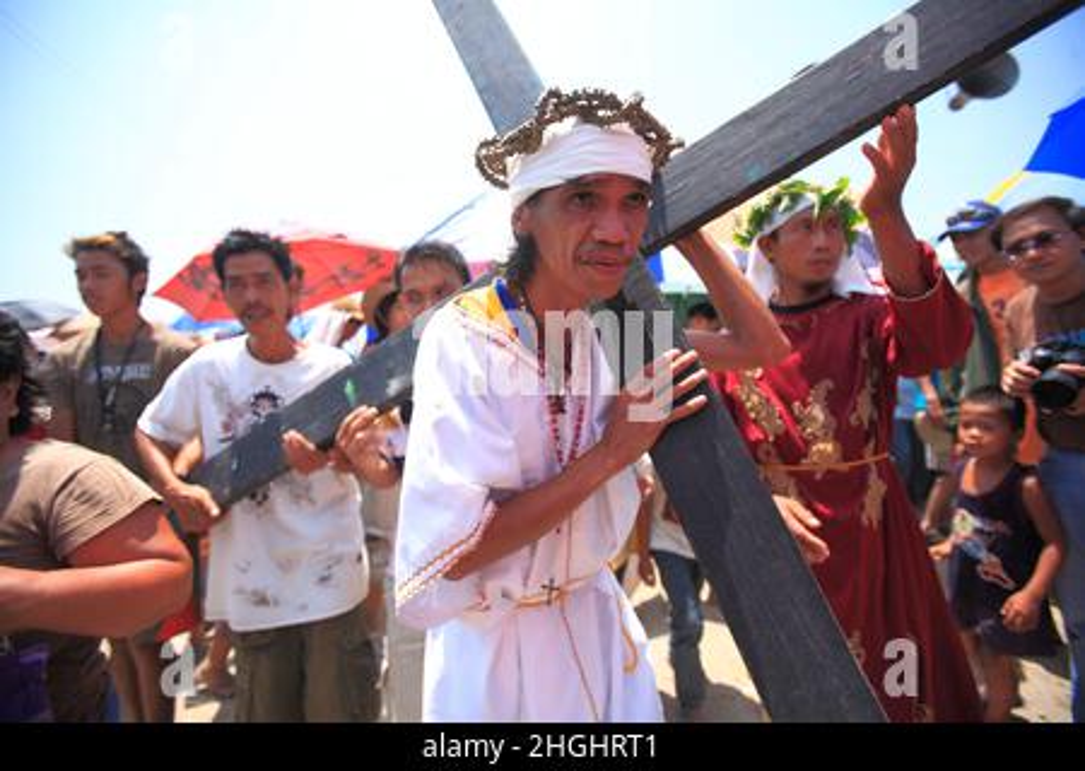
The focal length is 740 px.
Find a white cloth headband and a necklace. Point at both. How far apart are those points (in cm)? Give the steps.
White cloth headband: pixel (577, 157), depth ≈ 100.3 cm
Necklace: pixel (558, 391), depth ≈ 107.5 cm
Gap in the image plane ≈ 31.8 cm
Depth gap = 107.5 − 100.3 = 7.2 cm
Straight-line distance = √(gap in the image plane² + depth gap²) = √(31.8² + 7.2²) = 32.6 cm
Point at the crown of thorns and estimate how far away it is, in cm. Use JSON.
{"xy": [572, 109], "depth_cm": 102.6}
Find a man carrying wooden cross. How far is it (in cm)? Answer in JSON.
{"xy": [546, 432], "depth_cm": 105.9}
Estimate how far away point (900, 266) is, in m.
1.27
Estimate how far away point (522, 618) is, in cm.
108.2
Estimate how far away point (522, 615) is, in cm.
108.4
